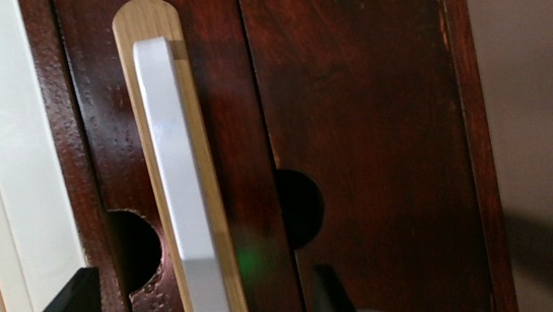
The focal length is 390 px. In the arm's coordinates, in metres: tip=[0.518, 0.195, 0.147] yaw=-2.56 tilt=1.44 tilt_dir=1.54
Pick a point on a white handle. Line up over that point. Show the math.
White handle: at (189, 215)
Spot straight below the gripper: (202, 255)
Gap right in the picture: about -0.013 m
Gap up in the picture: about 0.017 m
Picture right, in the arm's axes = (cos(yaw), sin(yaw)) = (cos(-2.56), sin(-2.56)) = (-0.836, -0.549)
Picture up, in the arm's axes = (-sin(yaw), cos(yaw)) = (0.549, -0.836)
Move = gap right * picture right + gap up * picture up = -0.013 * (-0.836, -0.549) + 0.017 * (0.549, -0.836) = (0.020, -0.007) m
Target = tip + move = (0.518, 0.195) + (0.020, -0.007) = (0.538, 0.188) m
Distance to move = sqrt(0.020^2 + (-0.007)^2) = 0.021 m
Lined up before the move (within 0.02 m)? 0.021 >= 0.02, so no
